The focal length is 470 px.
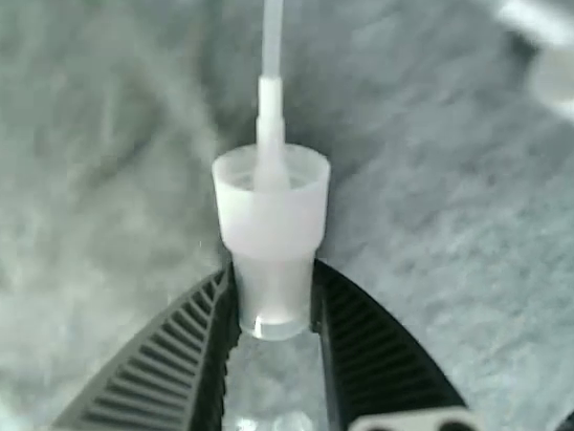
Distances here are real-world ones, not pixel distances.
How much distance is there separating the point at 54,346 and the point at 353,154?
0.350 feet

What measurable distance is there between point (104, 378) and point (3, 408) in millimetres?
99

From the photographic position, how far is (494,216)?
0.384 ft

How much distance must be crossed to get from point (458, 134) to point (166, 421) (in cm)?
8.3

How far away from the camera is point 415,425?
73 mm

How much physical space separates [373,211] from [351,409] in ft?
0.166

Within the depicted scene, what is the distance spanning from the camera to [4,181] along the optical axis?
0.113 meters

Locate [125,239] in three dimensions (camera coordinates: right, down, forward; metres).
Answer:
(-0.041, 0.006, 0.122)

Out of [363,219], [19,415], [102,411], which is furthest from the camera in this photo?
[19,415]

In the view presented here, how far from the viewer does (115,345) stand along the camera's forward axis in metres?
0.145

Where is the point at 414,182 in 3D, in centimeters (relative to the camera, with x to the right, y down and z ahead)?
(3.0, -0.8, 11.2)

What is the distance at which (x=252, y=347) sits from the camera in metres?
0.142

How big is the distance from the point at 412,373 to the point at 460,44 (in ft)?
0.214

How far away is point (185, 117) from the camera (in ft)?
0.340

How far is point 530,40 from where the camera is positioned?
0.094 meters

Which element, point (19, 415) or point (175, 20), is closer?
point (175, 20)

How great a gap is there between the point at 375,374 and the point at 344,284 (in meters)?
0.028

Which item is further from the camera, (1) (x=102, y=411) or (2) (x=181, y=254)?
(2) (x=181, y=254)

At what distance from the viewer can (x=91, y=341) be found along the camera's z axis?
14.3cm

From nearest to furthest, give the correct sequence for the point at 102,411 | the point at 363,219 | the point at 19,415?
the point at 102,411
the point at 363,219
the point at 19,415

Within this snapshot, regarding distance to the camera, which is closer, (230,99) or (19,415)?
(230,99)

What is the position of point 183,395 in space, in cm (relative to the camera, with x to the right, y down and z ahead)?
(-1.9, 3.3, 8.8)

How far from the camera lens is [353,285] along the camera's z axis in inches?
4.43
